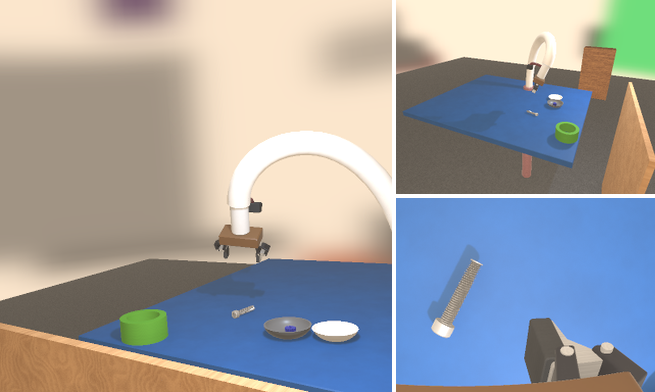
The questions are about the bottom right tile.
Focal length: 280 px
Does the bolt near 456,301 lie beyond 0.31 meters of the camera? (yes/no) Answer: No
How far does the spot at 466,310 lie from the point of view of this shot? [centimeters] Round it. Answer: 25 centimeters
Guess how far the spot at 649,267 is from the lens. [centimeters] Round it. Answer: 27 centimeters
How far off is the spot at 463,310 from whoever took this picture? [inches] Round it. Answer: 10 inches
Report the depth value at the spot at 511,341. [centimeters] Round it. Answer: 26 centimeters
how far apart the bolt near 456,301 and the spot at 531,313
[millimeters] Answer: 69 millimeters
